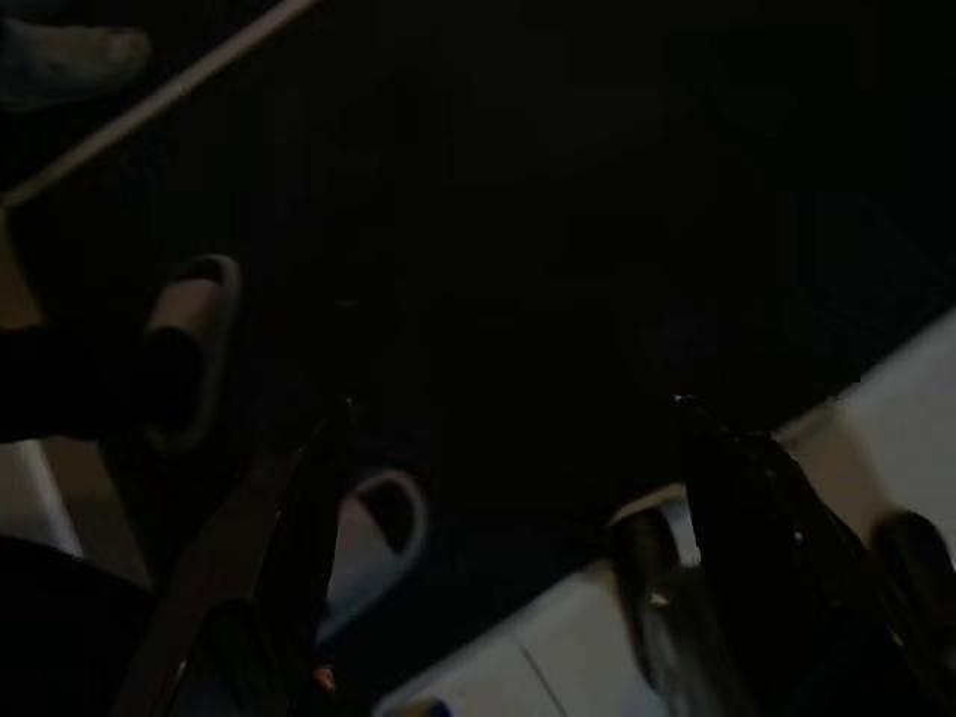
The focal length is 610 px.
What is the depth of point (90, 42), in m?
0.95
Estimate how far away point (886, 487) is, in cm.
65.0
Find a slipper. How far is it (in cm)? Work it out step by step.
Location: (197, 305)
Edge pixels: (163, 452), (205, 255)
Span in the image = √((205 − 163)² + (452 − 255)²) = 201 px
True span ≈ 28.3 cm
Distance from the camera = focal length × true span / span in the image = 610 × 28.3 / 201 = 85.9 cm
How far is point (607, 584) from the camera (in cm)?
66.9
